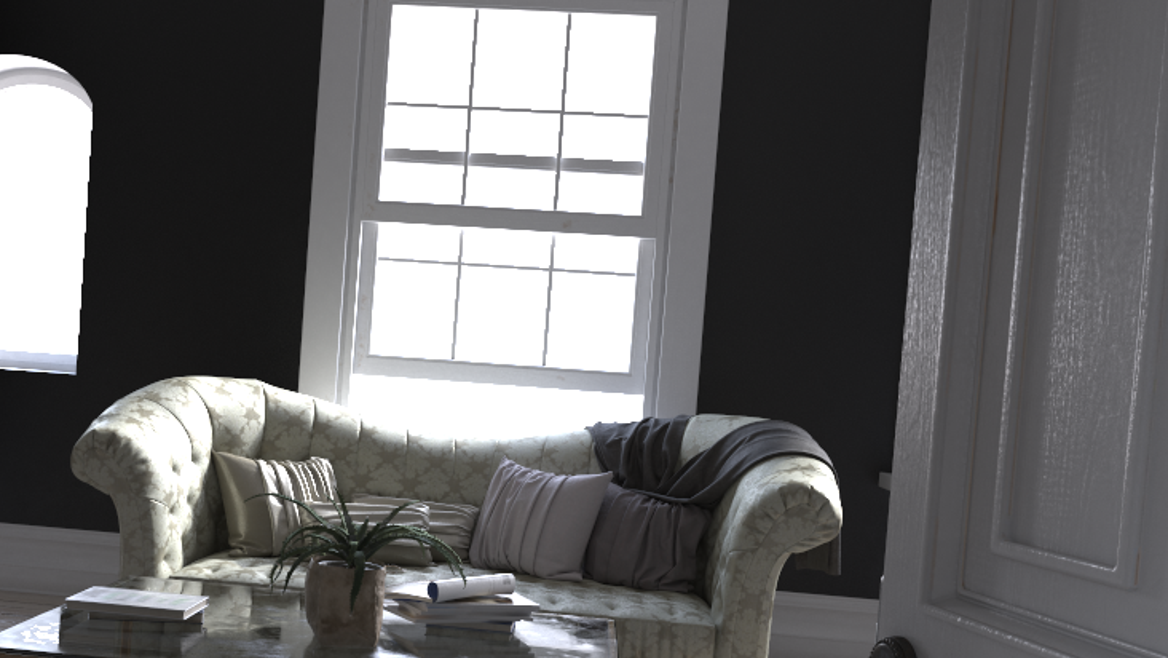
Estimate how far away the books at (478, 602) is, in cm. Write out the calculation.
Opposite edges: (428, 604), (538, 604)
Actual size: about 29.7 cm
Size in pixels = 538 - 428 = 110 px
Focal length: about 1410 px
Distance = focal length * actual size / size in pixels = 1410 * 29.7 / 110 = 380.7 cm
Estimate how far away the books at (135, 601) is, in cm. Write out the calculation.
Opposite edges: (65, 599), (203, 610)
Actual size: about 35.0 cm
Size in pixels = sqrt((203 - 65)^2 + (610 - 599)^2) = 138 px
Distance = focal length * actual size / size in pixels = 1410 * 35.0 / 138 = 357.6 cm
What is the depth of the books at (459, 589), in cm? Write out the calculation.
Opposite edges: (390, 597), (516, 580)
Actual size: about 34.1 cm
Size in pixels = sqrt((516 - 390)^2 + (597 - 580)^2) = 127 px
Distance = focal length * actual size / size in pixels = 1410 * 34.1 / 127 = 378.6 cm
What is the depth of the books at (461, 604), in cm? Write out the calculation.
Opposite edges: (400, 603), (537, 604)
Actual size: about 37.2 cm
Size in pixels = sqrt((537 - 400)^2 + (604 - 603)^2) = 137 px
Distance = focal length * actual size / size in pixels = 1410 * 37.2 / 137 = 382.9 cm
